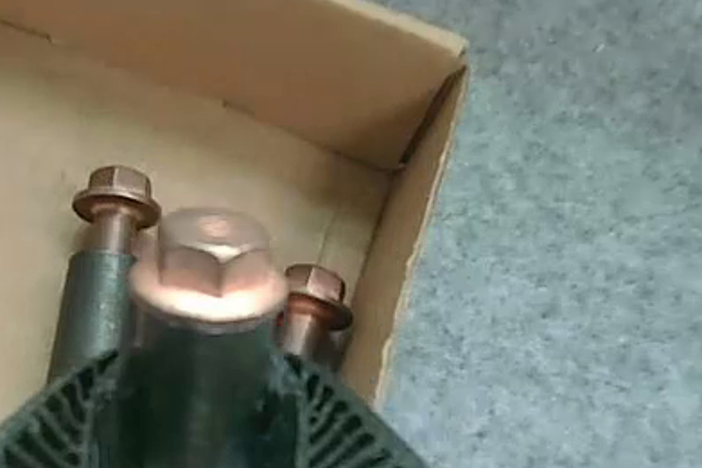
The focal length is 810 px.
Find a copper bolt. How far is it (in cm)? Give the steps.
Pixel: (115, 203)
Edge pixels: (104, 166), (128, 251)
Apparent size = sqrt((128 - 104)**2 + (251 - 166)**2) = 88 px
Physical size ~ 2.1 cm
Depth = focal length * physical size / apparent size = 810 * 2.1 / 88 = 19.3 cm
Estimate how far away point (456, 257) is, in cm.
21.0
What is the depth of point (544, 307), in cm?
20.6
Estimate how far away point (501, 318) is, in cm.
20.3
